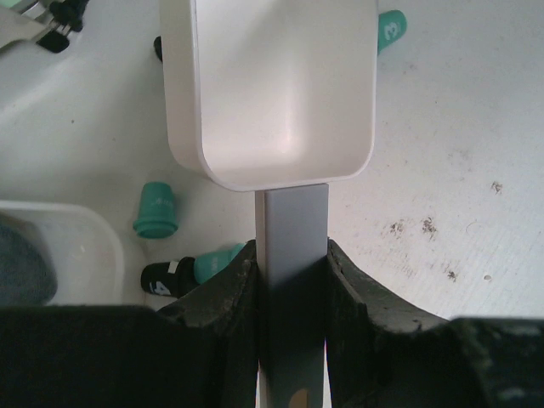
Query: How far back from the lens is the empty white scoop @ 280,93 in m? Tell me briefly.
Result: About 0.150m from the camera.
Query: For this image, is the camera closer to point 248,150 or not, when compared with point 376,184? Write 1 for yes and 0 for no.
Result: 1
Query: Range to the table @ 443,154 in m? Tell me briefly.
Result: Roughly 0.285m from the viewpoint.
Query: For this image, determine the depth of point 50,278. [m] Tell me briefly.
Result: Roughly 0.288m.
Query: How far away does point 393,264 sit from the point where this was shot in m? Tell me briefly.
Result: About 0.270m.
